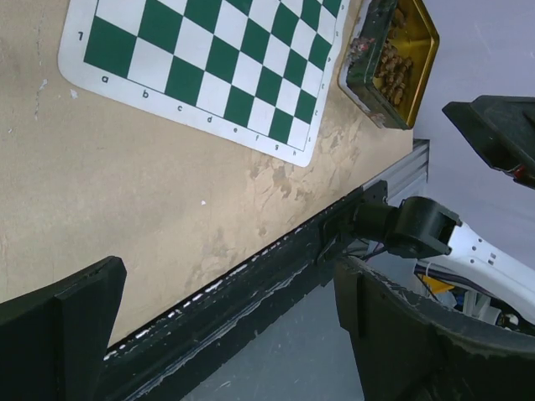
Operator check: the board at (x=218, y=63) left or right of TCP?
Left.

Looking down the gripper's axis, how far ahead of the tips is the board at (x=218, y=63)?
274mm.

